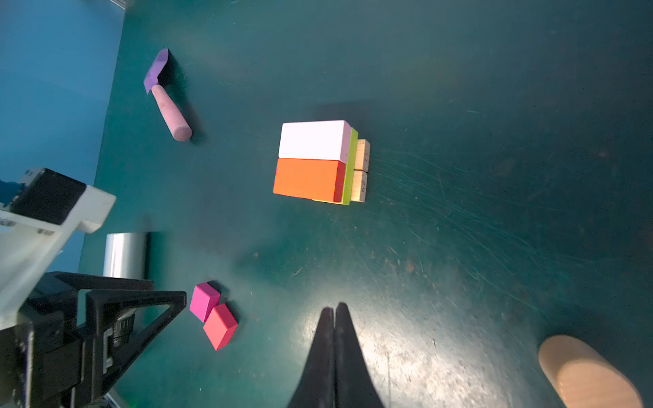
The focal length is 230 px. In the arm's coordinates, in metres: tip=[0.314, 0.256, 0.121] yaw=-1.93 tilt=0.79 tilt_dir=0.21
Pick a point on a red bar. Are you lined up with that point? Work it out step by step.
Red bar: pixel (318, 162)
Where the gripper would land, going straight down: (388, 273)
Gap right in the image ≈ -0.040 m
Gap up in the image ≈ 0.083 m
Image right, in the arm's axes = (cos(yaw), sin(yaw)) = (cos(-1.93), sin(-1.93)) = (-0.352, -0.936)
Image up, in the arm's axes = (-sin(yaw), cos(yaw)) = (0.936, -0.352)
Move = gap right * image right + gap up * image up = -0.040 * (-0.352, -0.936) + 0.083 * (0.936, -0.352) = (0.092, 0.008) m
New position = tip + move = (0.314, 0.256) + (0.092, 0.008) = (0.406, 0.264) m
Length of the move = sqrt(0.092^2 + 0.008^2) = 0.092 m
Lined up (within 0.02 m)? 0.092 >= 0.02, so no
